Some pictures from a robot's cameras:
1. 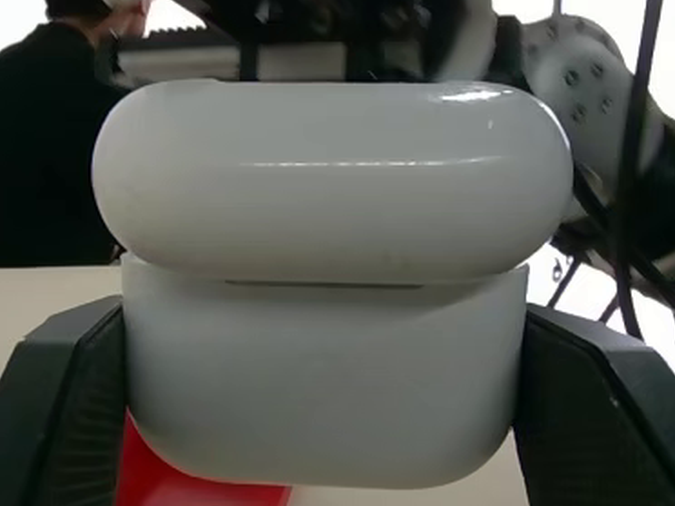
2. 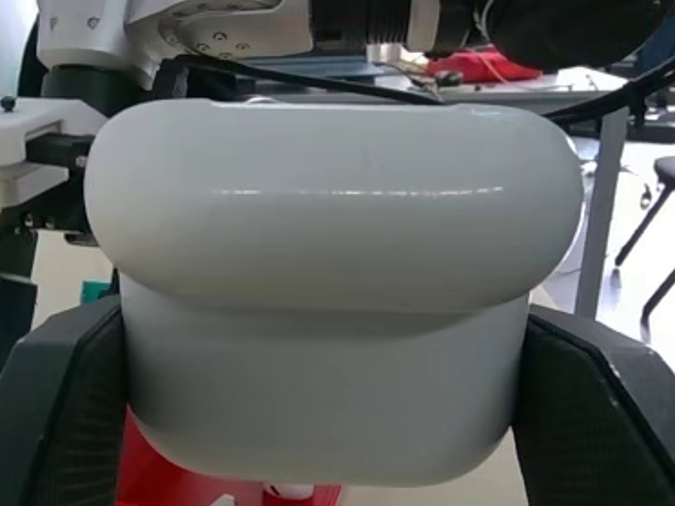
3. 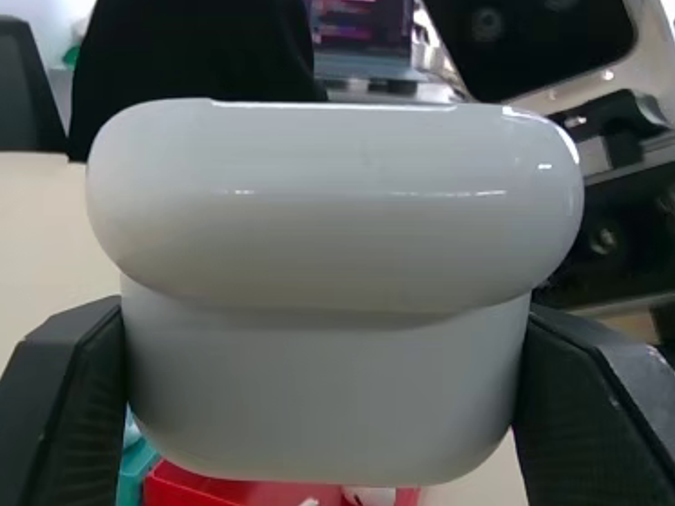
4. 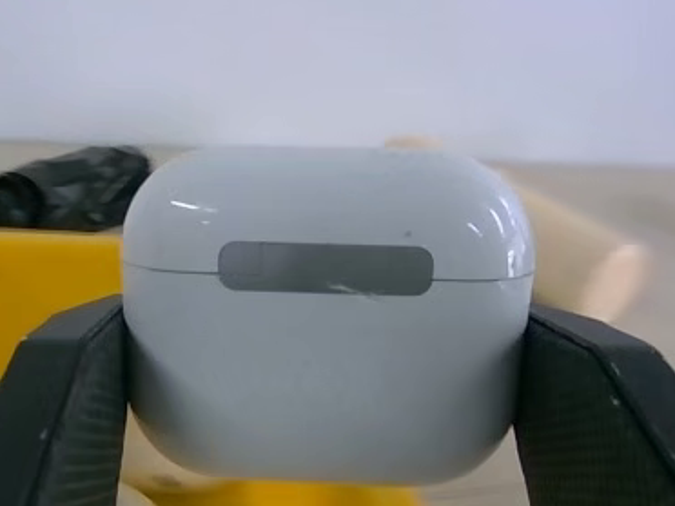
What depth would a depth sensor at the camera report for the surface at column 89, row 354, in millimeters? 77
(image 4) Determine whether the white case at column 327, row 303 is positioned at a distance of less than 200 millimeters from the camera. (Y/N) Y
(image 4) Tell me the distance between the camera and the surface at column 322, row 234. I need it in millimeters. 85
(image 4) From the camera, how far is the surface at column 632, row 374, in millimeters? 74
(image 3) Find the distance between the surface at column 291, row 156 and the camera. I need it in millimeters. 77
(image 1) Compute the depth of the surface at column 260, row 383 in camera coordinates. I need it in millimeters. 85
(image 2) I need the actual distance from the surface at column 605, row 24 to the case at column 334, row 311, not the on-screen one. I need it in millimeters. 238
